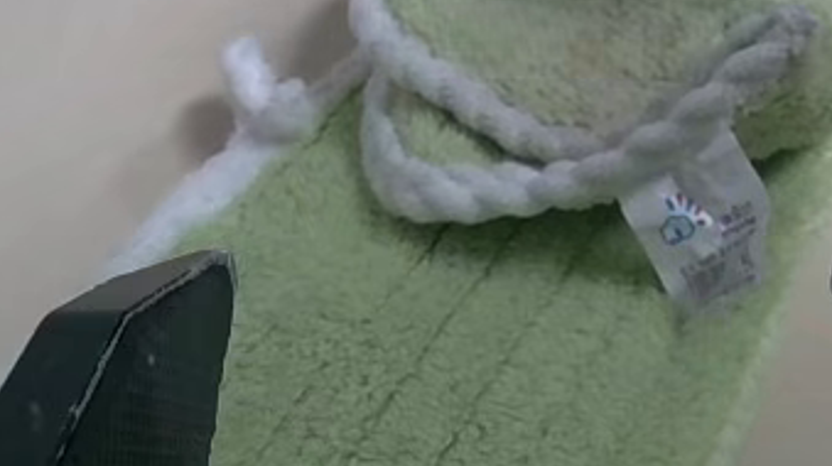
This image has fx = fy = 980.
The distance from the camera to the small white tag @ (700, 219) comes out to 18 cm.
